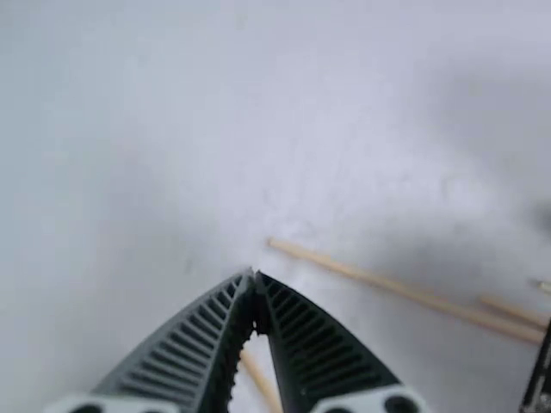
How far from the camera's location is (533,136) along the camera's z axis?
240mm

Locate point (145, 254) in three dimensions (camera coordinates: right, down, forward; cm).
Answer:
(-7.6, 2.8, 23.0)

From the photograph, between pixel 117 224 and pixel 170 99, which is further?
pixel 170 99

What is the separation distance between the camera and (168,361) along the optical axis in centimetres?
8.9

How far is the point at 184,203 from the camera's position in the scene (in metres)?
0.242

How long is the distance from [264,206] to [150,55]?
0.164 m

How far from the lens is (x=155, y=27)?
12.53 inches

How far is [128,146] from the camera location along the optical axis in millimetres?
267

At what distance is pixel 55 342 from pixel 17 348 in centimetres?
2.2

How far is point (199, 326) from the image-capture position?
0.102 meters

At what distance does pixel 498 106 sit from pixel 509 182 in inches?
2.25

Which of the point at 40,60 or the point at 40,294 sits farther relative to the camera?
the point at 40,60

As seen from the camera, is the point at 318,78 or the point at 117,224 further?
the point at 318,78

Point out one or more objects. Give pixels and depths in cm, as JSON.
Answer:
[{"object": "loose chopsticks", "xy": [405, 292], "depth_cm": 20.6}]

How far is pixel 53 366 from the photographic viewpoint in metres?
0.207

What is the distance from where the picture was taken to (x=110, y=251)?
9.18 inches

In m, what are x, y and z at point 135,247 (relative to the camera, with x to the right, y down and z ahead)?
(-0.084, 0.024, 0.233)

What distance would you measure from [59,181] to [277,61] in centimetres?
17.4
